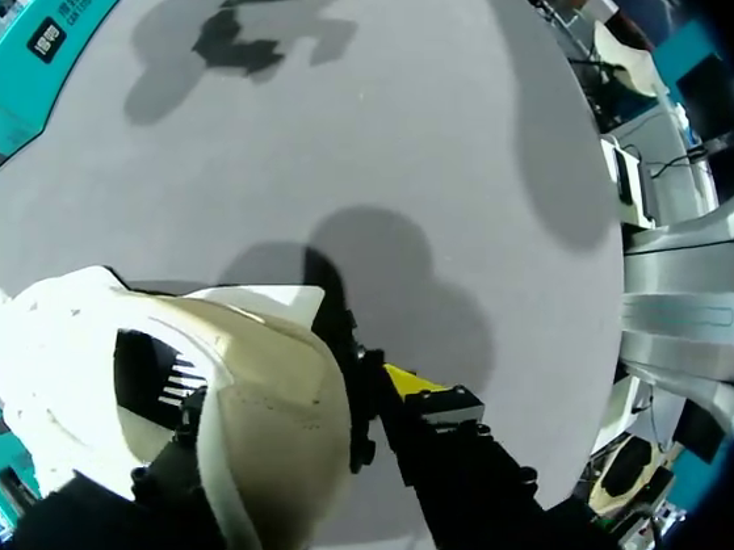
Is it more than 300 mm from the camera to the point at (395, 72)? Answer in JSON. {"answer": false}
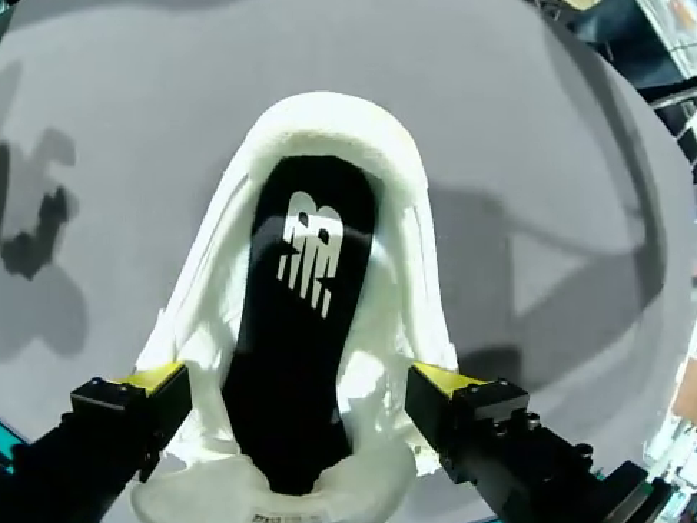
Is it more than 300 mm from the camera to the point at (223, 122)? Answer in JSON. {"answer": false}
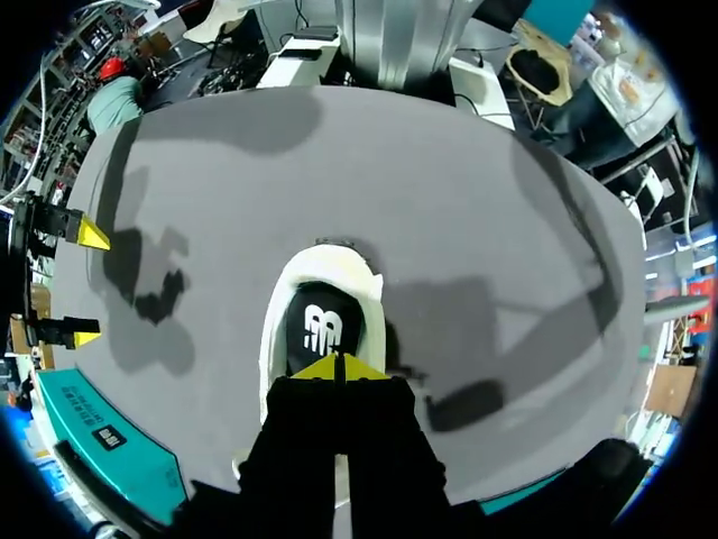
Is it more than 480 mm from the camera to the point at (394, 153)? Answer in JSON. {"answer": false}
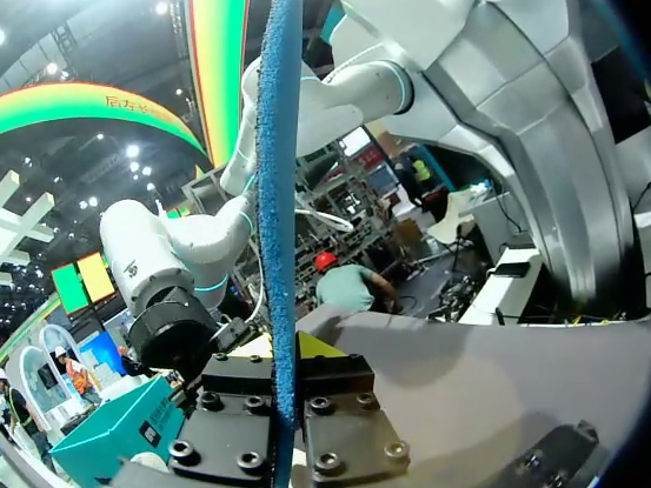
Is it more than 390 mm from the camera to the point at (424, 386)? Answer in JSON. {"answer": false}
